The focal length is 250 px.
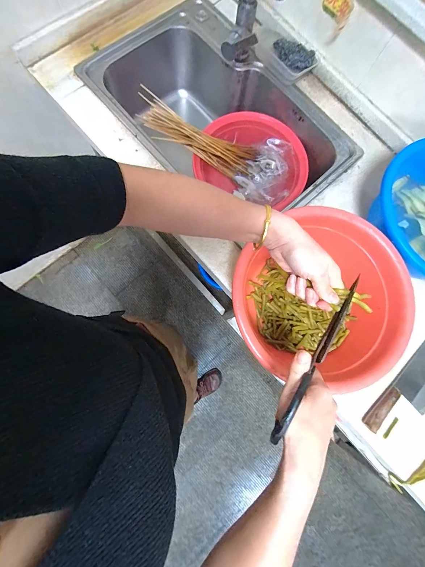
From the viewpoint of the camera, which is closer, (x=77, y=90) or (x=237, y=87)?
(x=77, y=90)

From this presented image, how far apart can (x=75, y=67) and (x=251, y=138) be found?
0.481m

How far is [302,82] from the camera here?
2.223 feet

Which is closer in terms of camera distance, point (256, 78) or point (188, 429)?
point (256, 78)

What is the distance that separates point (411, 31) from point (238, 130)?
0.401 metres

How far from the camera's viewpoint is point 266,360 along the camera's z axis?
0.405m

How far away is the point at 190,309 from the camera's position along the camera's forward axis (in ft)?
4.446

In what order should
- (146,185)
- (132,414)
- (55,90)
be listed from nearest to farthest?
(132,414) → (146,185) → (55,90)

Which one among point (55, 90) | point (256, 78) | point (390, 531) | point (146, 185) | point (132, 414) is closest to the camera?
point (132, 414)

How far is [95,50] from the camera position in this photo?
646mm

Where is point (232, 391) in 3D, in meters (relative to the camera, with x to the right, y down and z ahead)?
(0.104, 0.561, 1.300)

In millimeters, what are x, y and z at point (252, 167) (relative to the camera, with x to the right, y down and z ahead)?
(110, -320, 694)

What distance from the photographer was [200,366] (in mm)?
1329

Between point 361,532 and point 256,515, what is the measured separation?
151.9 centimetres

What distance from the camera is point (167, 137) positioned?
658 millimetres

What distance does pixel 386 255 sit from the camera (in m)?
0.466

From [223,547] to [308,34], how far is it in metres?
1.036

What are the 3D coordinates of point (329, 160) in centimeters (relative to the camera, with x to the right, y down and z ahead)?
(31.8, -33.5, 68.2)

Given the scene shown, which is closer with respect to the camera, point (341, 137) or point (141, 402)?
point (141, 402)

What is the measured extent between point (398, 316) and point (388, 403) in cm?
21.0

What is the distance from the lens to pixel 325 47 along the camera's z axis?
0.638 meters

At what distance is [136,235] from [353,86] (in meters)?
1.088

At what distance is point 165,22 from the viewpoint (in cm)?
67.1
